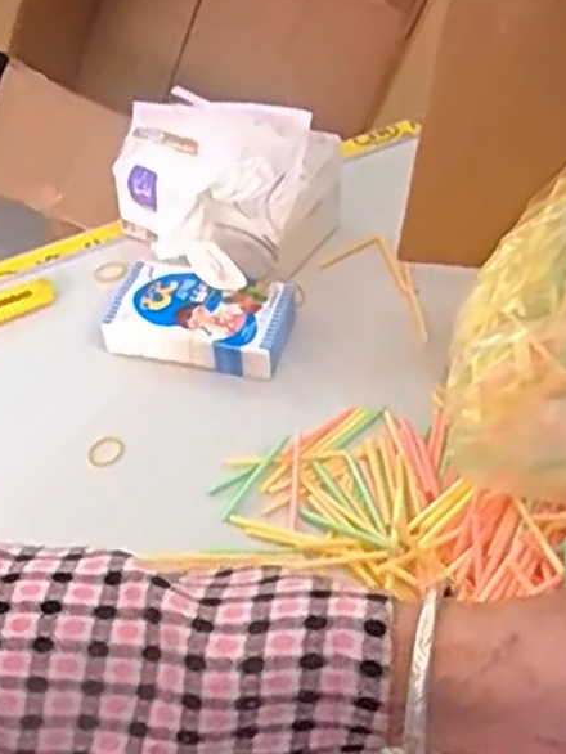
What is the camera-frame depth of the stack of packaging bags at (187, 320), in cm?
59.4
